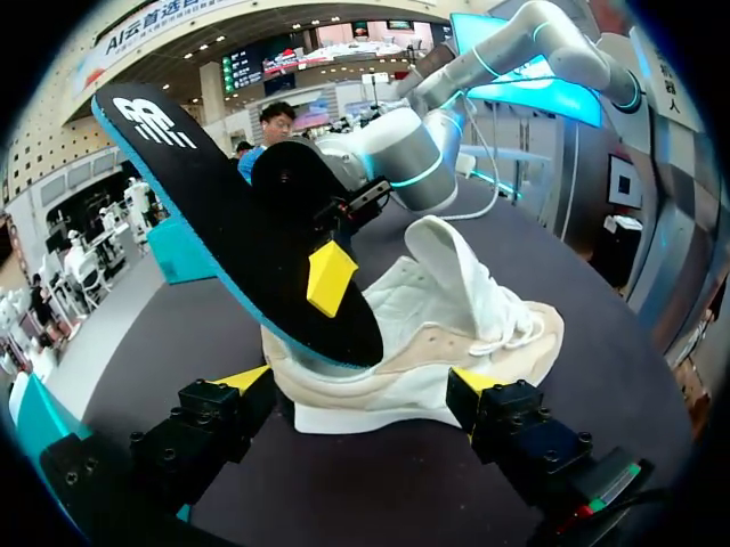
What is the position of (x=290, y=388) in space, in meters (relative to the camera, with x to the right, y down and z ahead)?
(-0.054, 0.082, 0.163)

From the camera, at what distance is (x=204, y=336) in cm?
30.3

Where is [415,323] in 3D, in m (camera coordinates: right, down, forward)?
(0.044, 0.036, 0.195)

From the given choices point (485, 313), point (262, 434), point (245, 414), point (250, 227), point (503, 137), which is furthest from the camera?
point (503, 137)

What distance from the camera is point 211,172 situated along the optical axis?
0.10 meters

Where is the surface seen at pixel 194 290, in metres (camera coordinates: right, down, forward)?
(-0.351, 0.023, 0.417)

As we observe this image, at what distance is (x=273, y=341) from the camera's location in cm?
15.6

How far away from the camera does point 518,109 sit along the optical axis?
7.809ft

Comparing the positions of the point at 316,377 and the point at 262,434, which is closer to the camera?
the point at 316,377

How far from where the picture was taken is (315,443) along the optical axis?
0.18 metres

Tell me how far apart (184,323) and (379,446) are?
368 mm

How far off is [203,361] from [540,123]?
3.91 metres

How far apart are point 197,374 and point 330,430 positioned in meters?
0.20

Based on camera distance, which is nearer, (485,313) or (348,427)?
(485,313)

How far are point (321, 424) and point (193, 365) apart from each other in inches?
8.35

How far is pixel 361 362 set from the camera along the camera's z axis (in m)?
0.14

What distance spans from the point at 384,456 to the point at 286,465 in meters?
0.09

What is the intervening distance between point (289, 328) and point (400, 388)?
0.08 m

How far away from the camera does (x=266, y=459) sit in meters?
0.16

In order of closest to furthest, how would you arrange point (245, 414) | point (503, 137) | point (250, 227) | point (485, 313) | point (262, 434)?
point (245, 414), point (250, 227), point (485, 313), point (262, 434), point (503, 137)

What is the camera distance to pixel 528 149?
100.97 inches

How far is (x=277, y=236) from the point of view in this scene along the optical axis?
5.21 inches

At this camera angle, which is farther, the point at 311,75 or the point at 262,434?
the point at 311,75
